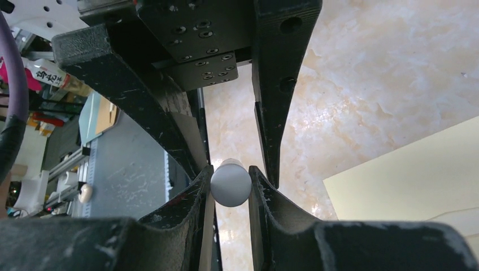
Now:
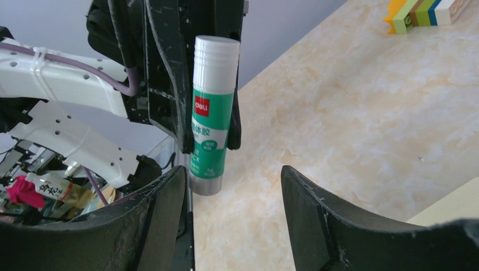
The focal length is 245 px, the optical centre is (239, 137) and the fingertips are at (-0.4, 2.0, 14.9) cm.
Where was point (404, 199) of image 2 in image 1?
[430, 115]
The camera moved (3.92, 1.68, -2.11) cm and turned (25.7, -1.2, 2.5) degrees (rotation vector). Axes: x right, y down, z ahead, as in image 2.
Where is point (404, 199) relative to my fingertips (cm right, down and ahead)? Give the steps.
In image 1: (430, 115)
Lens distortion: small
With the camera's turn undone = (430, 115) rotated by (-25.7, 1.2, -2.5) degrees = (451, 220)
Shift in x = 451 − 404 = 47 px
Pixels from centre = 451 − 239 = 212 px
Depth = (focal length × move right − pixels from centre × move ahead) ÷ shift = (245 × 3.92 − 212 × (-2.11)) ÷ 47 = (960.4 − (-447.32)) ÷ 47 = 1407.72 ÷ 47 = 30.0 cm
Right of the camera ≈ 20.4 cm
Down from the camera ≈ 7.7 cm
From the fingertips = (right, down, depth) − fingertips = (20.4, 7.7, 30.0) − (-0.4, 2.0, 14.9) = (20.8, 5.7, 15.1) cm
Between the fingers? no
